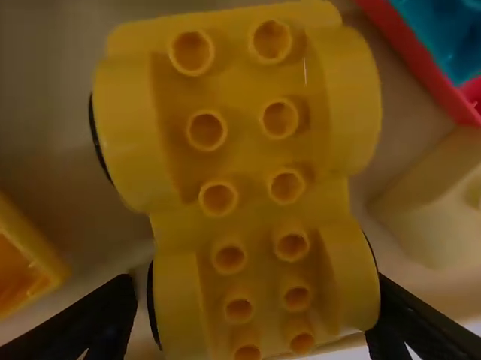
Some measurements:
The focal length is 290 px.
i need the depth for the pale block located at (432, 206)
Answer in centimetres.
8.6

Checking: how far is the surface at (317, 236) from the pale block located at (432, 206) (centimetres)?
4.0

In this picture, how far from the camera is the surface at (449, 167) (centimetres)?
9.0

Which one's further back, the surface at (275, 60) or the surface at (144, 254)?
surface at (144, 254)

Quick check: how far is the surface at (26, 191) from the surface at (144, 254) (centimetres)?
3.9

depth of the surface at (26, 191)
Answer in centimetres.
8.6

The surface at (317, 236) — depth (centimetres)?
7.5

